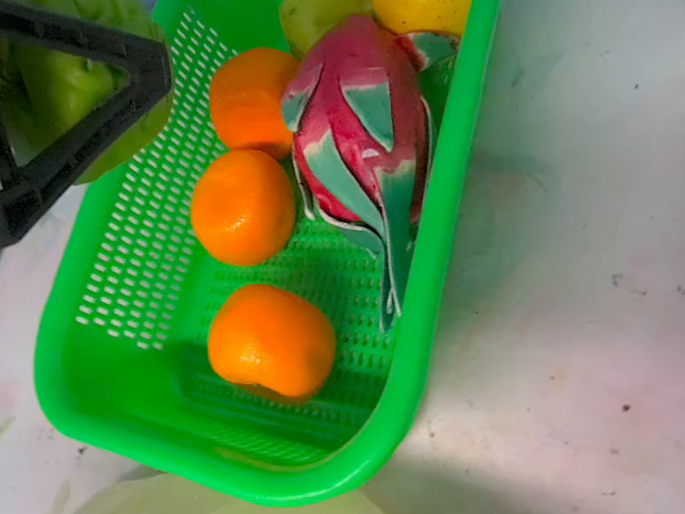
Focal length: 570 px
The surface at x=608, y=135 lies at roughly 35.3 centimeters from the camera.
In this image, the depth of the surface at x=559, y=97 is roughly 37.8 centimeters.
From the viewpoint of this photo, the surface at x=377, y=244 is 34.6 centimeters away.
